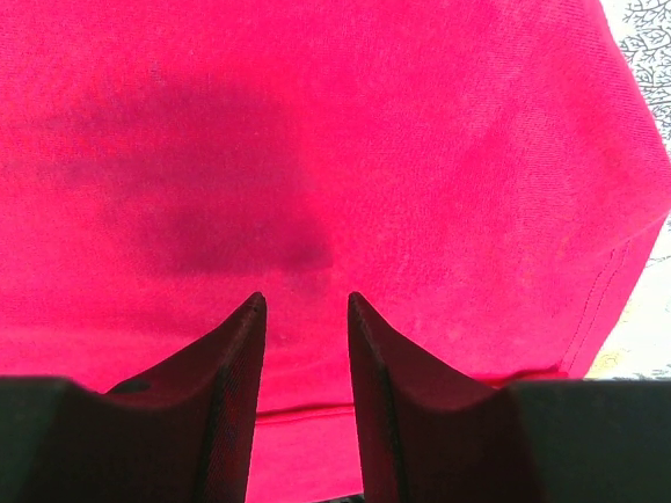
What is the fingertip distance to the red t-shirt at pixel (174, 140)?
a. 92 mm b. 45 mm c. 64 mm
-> c. 64 mm
